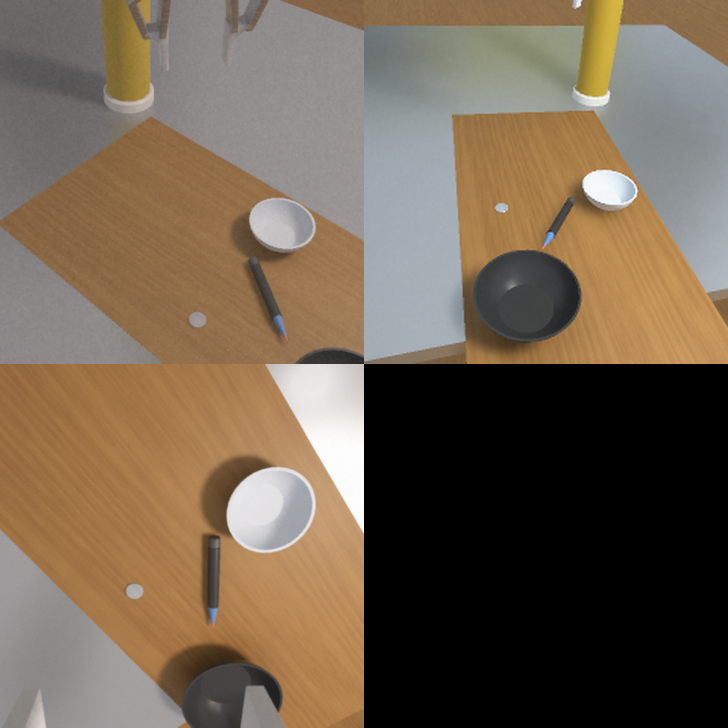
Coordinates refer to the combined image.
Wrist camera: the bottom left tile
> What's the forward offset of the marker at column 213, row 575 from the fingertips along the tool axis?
10.9 inches
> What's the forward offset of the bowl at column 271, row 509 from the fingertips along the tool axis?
11.3 inches
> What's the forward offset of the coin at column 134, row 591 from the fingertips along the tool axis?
11.4 inches
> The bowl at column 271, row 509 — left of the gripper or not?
nope
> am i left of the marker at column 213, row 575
yep
